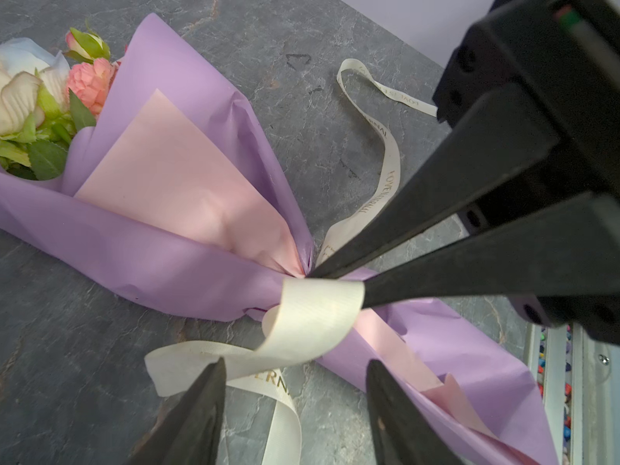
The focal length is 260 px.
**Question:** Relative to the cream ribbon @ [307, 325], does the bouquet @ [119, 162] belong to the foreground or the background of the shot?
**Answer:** the background

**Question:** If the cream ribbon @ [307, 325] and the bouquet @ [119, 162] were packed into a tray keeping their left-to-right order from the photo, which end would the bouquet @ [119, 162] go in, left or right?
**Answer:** left

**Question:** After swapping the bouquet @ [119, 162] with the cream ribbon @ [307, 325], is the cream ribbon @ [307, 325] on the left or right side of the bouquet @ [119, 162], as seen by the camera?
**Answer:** left

